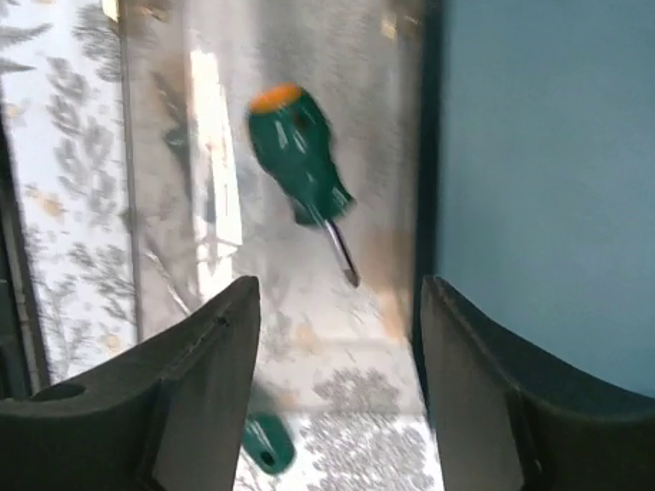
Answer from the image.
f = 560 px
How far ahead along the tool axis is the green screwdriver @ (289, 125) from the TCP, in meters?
0.092 meters or so.
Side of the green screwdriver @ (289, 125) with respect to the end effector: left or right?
Left, that's it.
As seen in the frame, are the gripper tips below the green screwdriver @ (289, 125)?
Yes.
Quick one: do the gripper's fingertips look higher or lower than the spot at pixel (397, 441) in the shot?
The gripper's fingertips are higher in the shot.
